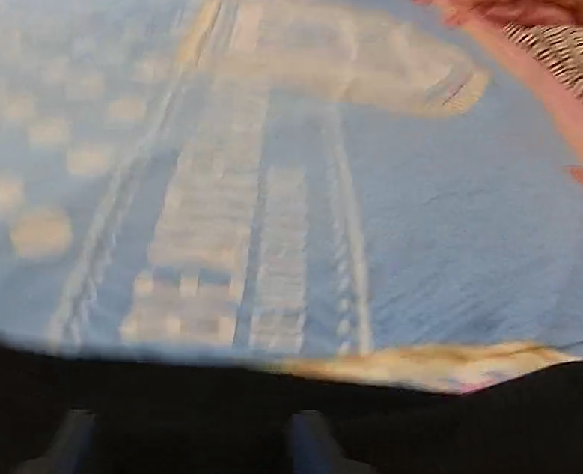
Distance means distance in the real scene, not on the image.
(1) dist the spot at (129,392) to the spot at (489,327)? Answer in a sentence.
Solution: The estimated distance from the spot at (489,327) to the spot at (129,392) is 0.16 m.
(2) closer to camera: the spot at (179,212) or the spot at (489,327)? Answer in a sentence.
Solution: In this photo, of the spot at (179,212) and the spot at (489,327), the one closer to the camera is the spot at (489,327).
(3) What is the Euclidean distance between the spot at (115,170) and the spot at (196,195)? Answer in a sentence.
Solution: A string stretched from the spot at (115,170) to the spot at (196,195) would measure 0.06 m.
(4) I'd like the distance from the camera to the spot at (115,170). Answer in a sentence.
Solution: From where the picture was taken, the spot at (115,170) is about 0.26 m away.
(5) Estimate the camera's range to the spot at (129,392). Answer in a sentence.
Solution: The range from the camera to the spot at (129,392) is 0.15 m.
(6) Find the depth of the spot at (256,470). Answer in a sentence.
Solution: The spot at (256,470) appears at a camera distance of 0.13 m.
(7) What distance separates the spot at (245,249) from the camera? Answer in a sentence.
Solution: By my estimate, the spot at (245,249) is 0.22 m from the camera.
